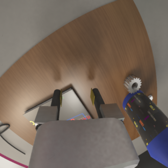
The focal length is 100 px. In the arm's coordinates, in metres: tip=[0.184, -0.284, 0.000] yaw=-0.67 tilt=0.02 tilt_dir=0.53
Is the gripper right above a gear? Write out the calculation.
Gear: at (130, 82)
Spot straight below the gripper: (75, 85)
Gap right in the picture ≈ 0.107 m
Gap up in the picture ≈ 0.012 m
Picture right, in the arm's axes = (cos(yaw), sin(yaw)) = (cos(-0.67), sin(-0.67)) = (0.784, -0.621)
Picture up, in the arm's axes = (-sin(yaw), cos(yaw)) = (0.621, 0.784)
Move = gap right * picture right + gap up * picture up = 0.107 * (0.784, -0.621) + 0.012 * (0.621, 0.784) = (0.091, -0.057) m
New position = tip + move = (0.184, -0.284) + (0.091, -0.057) = (0.275, -0.341) m
Distance to move = sqrt(0.091^2 + (-0.057)^2) = 0.107 m
Lined up (within 0.02 m)? 0.107 >= 0.02, so no
